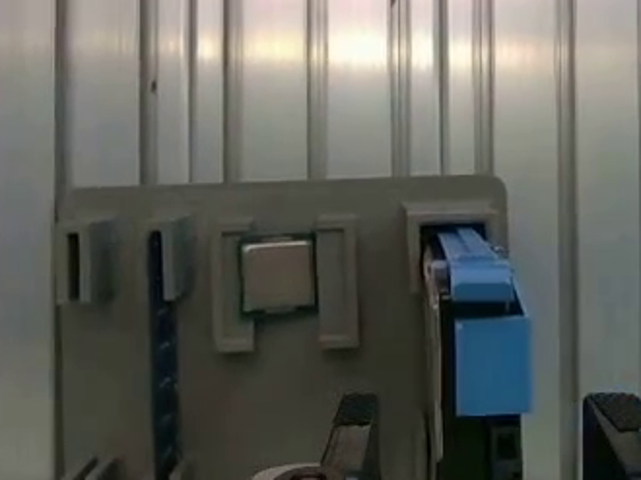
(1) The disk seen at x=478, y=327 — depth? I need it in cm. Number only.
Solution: 20.7
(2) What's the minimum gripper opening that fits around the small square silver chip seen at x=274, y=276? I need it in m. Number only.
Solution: 0.032
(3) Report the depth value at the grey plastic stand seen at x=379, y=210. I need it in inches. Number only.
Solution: 14.1
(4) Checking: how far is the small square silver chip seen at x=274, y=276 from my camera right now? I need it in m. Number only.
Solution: 0.346
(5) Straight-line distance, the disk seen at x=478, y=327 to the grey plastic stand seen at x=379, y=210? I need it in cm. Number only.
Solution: 15.5
